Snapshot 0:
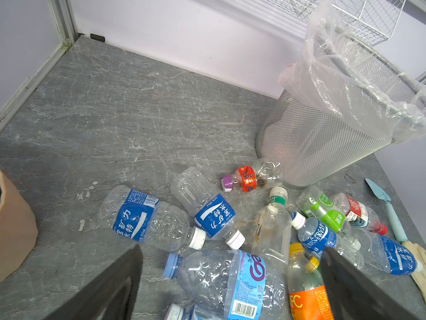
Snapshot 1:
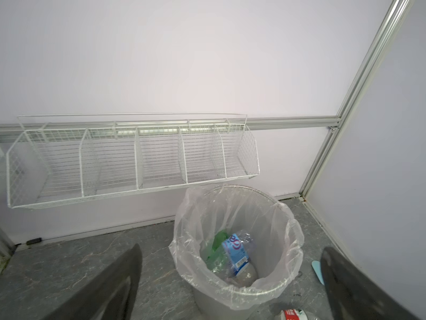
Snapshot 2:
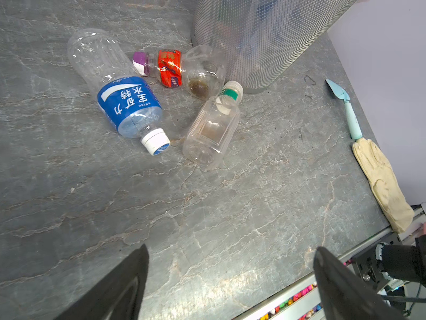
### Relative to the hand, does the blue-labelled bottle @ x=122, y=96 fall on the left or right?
left

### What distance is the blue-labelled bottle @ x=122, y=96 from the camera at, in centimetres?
21.6

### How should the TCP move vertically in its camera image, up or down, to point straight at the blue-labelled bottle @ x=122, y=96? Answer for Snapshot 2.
up

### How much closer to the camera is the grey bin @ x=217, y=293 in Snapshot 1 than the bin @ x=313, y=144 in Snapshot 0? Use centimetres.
5.5

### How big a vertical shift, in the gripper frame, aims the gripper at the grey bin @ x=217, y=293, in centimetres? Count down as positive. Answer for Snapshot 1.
+25.2

